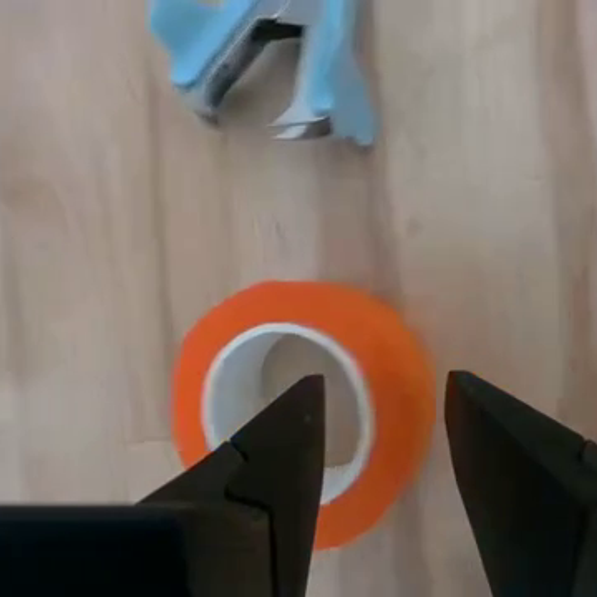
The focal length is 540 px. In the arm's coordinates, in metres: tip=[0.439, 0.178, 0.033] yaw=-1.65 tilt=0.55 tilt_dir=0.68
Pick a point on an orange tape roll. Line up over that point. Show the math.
Orange tape roll: at (320, 312)
Spot straight below the gripper: (402, 385)
Error right in the image ≈ -0.018 m
Error up in the image ≈ 0.017 m
Image right, in the arm's axes = (cos(yaw), sin(yaw)) = (cos(-1.65), sin(-1.65)) = (-0.079, -0.997)
Image up, in the arm's axes = (-sin(yaw), cos(yaw)) = (0.997, -0.079)
Move = error right * image right + error up * image up = -0.018 * (-0.079, -0.997) + 0.017 * (0.997, -0.079) = (0.018, 0.017) m
Goal = tip + move = (0.439, 0.178) + (0.018, 0.017) = (0.457, 0.195) m
Distance to move = sqrt(0.018^2 + 0.017^2) = 0.025 m
Lined up before moving (within 0.02 m)? 0.025 >= 0.02, so no
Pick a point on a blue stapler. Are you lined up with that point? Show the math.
Blue stapler: at (214, 38)
Spot straight below the gripper: (402, 385)
Error right in the image ≈ -0.042 m
Error up in the image ≈ 0.081 m
Image right, in the arm's axes = (cos(yaw), sin(yaw)) = (cos(-1.65), sin(-1.65)) = (-0.079, -0.997)
Image up, in the arm's axes = (-sin(yaw), cos(yaw)) = (0.997, -0.079)
Move = error right * image right + error up * image up = -0.042 * (-0.079, -0.997) + 0.081 * (0.997, -0.079) = (0.084, 0.035) m
Goal = tip + move = (0.439, 0.178) + (0.084, 0.035) = (0.523, 0.213) m
Distance to move = sqrt(0.084^2 + 0.035^2) = 0.091 m
Lined up (within 0.02 m)? 0.091 >= 0.02, so no
